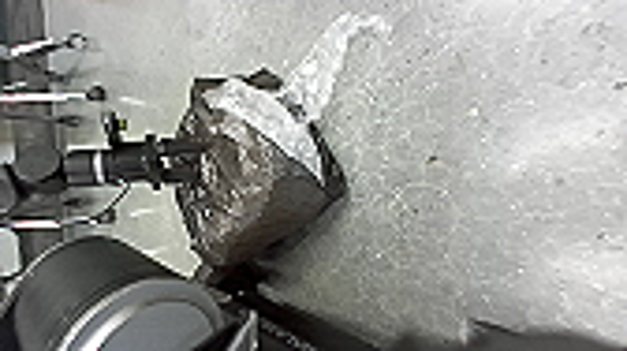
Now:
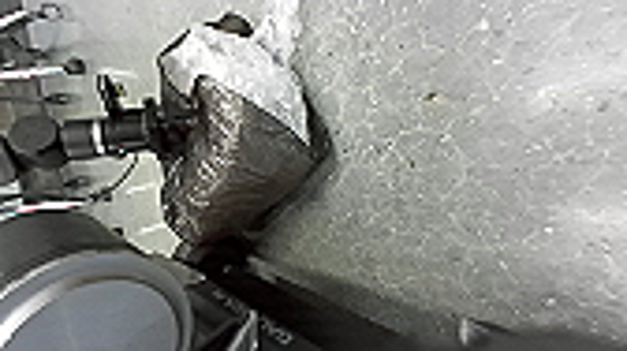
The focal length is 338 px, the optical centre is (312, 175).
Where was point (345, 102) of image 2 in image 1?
[360, 156]
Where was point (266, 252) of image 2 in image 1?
[277, 279]
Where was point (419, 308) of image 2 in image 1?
[417, 333]
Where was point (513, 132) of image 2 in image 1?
[494, 193]
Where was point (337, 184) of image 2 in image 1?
[349, 223]
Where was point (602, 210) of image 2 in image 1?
[559, 258]
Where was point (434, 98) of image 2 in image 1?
[435, 162]
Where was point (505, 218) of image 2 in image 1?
[488, 260]
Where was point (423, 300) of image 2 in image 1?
[420, 327]
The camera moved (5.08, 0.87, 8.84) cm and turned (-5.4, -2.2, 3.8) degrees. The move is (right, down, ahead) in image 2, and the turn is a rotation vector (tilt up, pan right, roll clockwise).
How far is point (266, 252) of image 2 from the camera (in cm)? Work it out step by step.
Match in image 1: (277, 279)
Lens distortion: small
Without the rotation = (277, 279) rotated by (5.4, 2.2, -3.8) degrees = (296, 246)
Disparity in x = 296 - 266 = 30 px
Pixels from centre = 296 - 312 = -16 px
Depth = (focal length · move right - pixels from centre · move ahead) / disparity = (338 · 5.08 - (-16) · 8.84) / 30 = (1717.04 - (-141.44)) / 30 = 1858.48 / 30 = 61.9 cm
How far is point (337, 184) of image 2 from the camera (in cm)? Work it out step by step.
Match in image 1: (349, 223)
Lens distortion: small
Without the rotation = (349, 223) rotated by (5.4, 2.2, -3.8) degrees = (364, 188)
Disparity in x = 364 - 337 = 27 px
Pixels from centre = 364 - 312 = 52 px
Depth = (focal length · move right - pixels from centre · move ahead) / disparity = (338 · 5.08 - 52 · 8.84) / 27 = (1717.04 - 459.68) / 27 = 1257.36 / 27 = 46.6 cm
